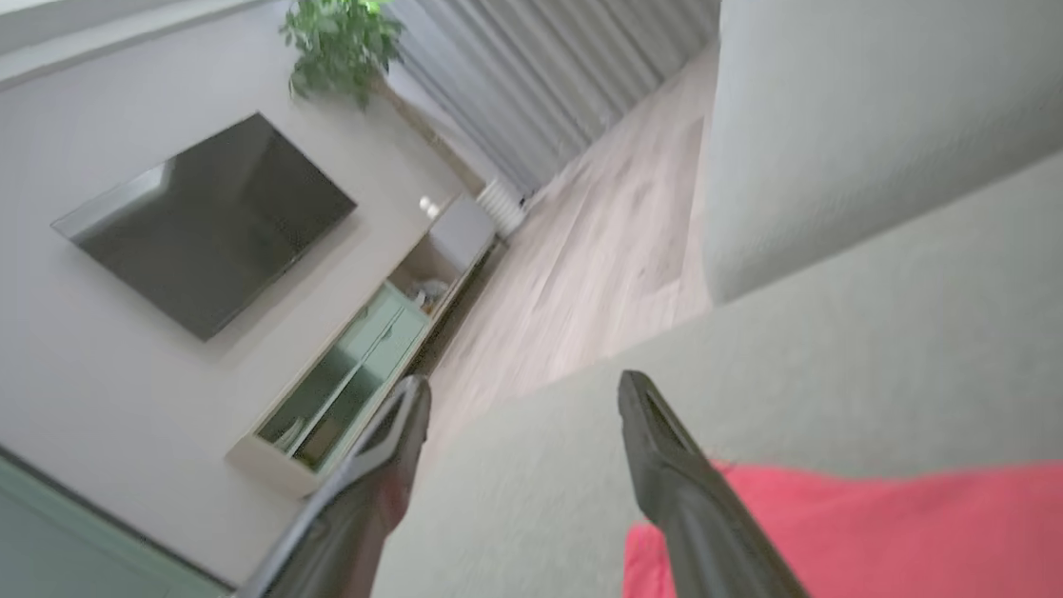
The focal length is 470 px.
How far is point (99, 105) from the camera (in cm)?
206.7
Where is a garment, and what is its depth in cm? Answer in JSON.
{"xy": [950, 563], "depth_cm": 11.1}
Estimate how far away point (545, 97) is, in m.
3.421
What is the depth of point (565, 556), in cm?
27.1
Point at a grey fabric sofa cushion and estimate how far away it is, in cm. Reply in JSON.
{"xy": [912, 79], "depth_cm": 37.4}
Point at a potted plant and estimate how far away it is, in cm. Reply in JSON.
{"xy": [341, 31], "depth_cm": 275.4}
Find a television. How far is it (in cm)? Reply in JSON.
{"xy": [197, 229], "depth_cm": 210.8}
